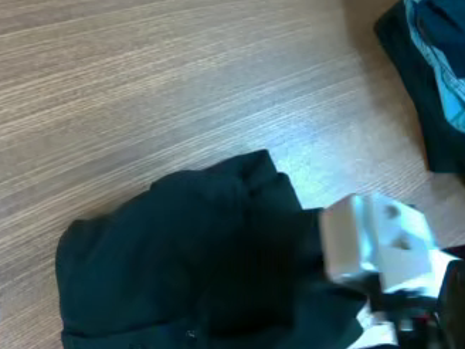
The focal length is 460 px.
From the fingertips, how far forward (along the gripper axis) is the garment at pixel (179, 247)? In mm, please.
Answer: 189 millimetres
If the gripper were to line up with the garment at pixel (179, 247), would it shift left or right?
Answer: left
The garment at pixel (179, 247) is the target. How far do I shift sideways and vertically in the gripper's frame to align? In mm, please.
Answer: left: 29 millimetres, down: 158 millimetres
